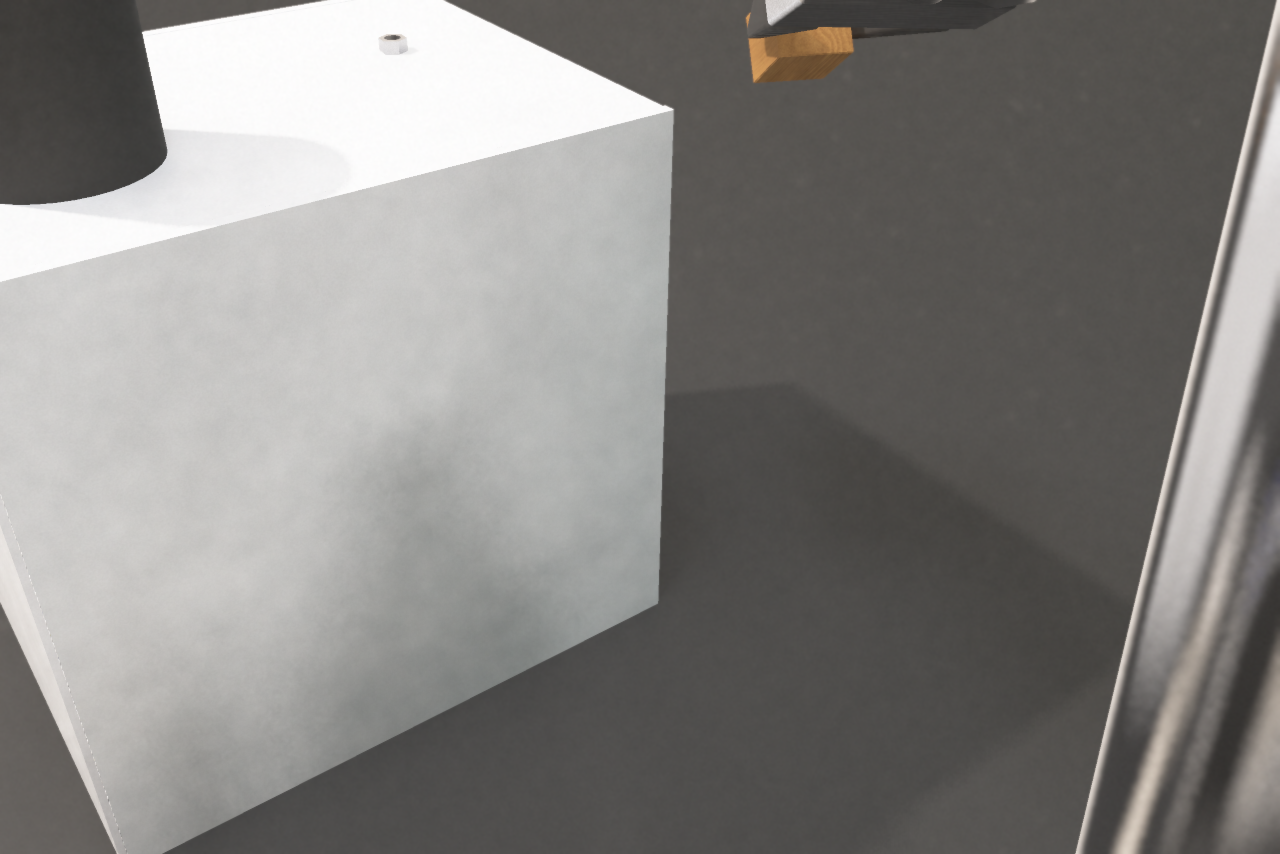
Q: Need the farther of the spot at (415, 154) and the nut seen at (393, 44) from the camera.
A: the nut seen at (393, 44)
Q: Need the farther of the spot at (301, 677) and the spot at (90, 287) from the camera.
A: the spot at (301, 677)
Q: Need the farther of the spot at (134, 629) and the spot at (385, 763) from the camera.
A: the spot at (385, 763)
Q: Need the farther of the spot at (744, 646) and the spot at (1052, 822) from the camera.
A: the spot at (744, 646)
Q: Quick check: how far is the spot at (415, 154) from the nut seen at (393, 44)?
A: 135 mm
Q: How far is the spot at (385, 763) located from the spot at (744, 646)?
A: 213 mm
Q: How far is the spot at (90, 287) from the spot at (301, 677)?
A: 232 mm
